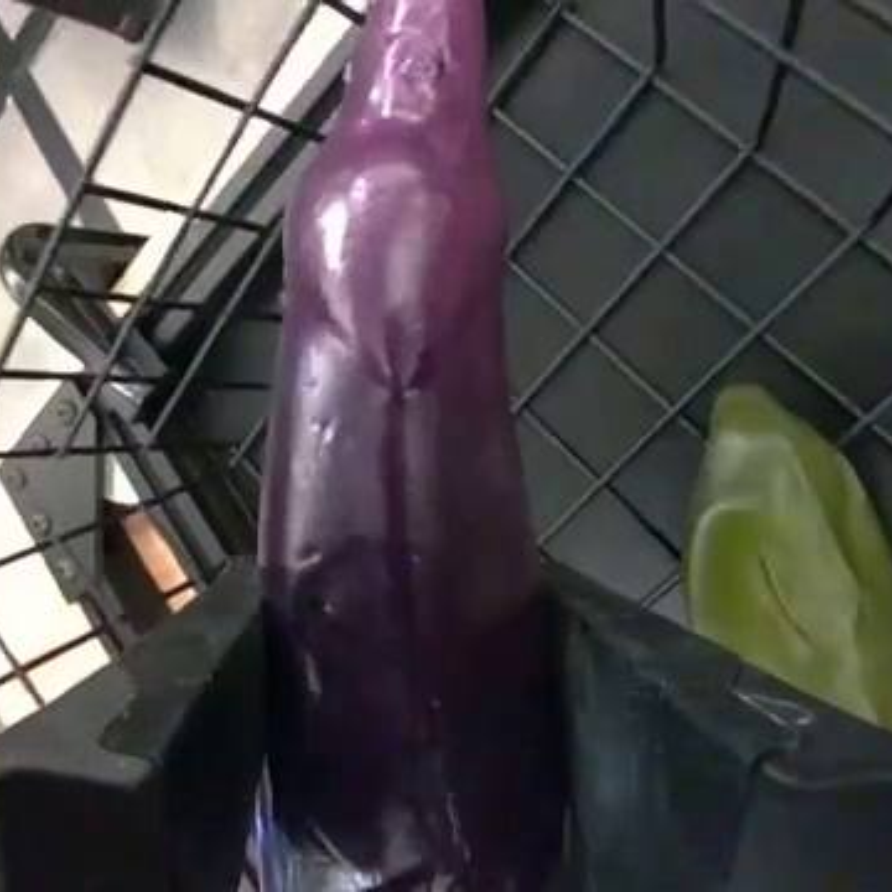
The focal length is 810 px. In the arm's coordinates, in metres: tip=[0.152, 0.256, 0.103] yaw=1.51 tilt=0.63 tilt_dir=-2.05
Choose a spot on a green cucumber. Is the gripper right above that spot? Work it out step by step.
Green cucumber: pixel (806, 583)
Spot straight below the gripper: (403, 593)
Error right in the picture ≈ 0.044 m
Error up in the picture ≈ -0.010 m
Picture right, in the arm's axes = (cos(yaw), sin(yaw)) = (cos(1.51), sin(1.51)) = (0.061, 0.998)
Picture up, in the arm's axes = (-sin(yaw), cos(yaw)) = (-0.998, 0.061)
Move = error right × picture right + error up × picture up = 0.044 × (0.061, 0.998) + (-0.010) × (-0.998, 0.061) = (0.013, 0.043) m
New position = tip + move = (0.152, 0.256) + (0.013, 0.043) = (0.165, 0.299) m
Distance to move = √(0.013² + 0.043²) = 0.045 m
Lined up (within 0.02 m)? 0.045 ≥ 0.02, so no
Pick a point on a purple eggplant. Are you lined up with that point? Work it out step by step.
Purple eggplant: pixel (395, 447)
Spot straight below the gripper: (403, 593)
Error right in the picture ≈ 0.013 m
Error up in the picture ≈ 0.023 m
Picture right, in the arm's axes = (cos(yaw), sin(yaw)) = (cos(1.51), sin(1.51)) = (0.061, 0.998)
Picture up, in the arm's axes = (-sin(yaw), cos(yaw)) = (-0.998, 0.061)
Move = error right × picture right + error up × picture up = 0.013 × (0.061, 0.998) + 0.023 × (-0.998, 0.061) = (-0.022, 0.014) m
New position = tip + move = (0.152, 0.256) + (-0.022, 0.014) = (0.130, 0.270) m
Distance to move = √((-0.022)² + 0.014²) = 0.026 m
Lined up (within 0.02 m)? 0.026 ≥ 0.02, so no
